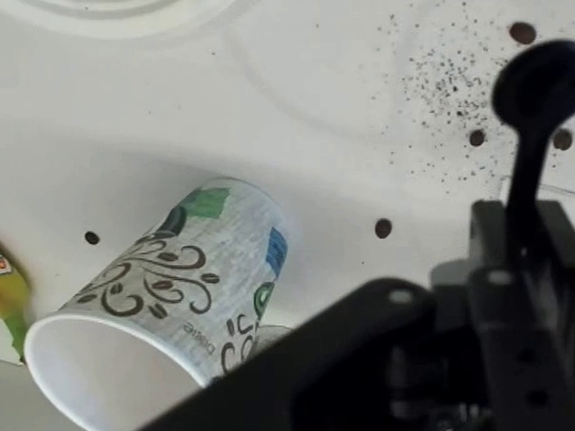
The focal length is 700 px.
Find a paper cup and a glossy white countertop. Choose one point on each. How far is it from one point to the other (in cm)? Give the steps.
Paper cup: at (181, 264), depth ≈ 29.9 cm
Glossy white countertop: at (332, 91), depth ≈ 31.3 cm
Difference in the image plane ≈ 9.9 cm
Depth difference = 31.3 − 29.9 = 1.4 cm
Straight-line distance = √(difference in the image plane² + depth difference²) = √(9.9² + 1.4²) = 10.0 cm
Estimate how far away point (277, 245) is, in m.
0.352
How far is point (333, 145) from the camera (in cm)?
33.0
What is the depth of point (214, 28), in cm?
31.0
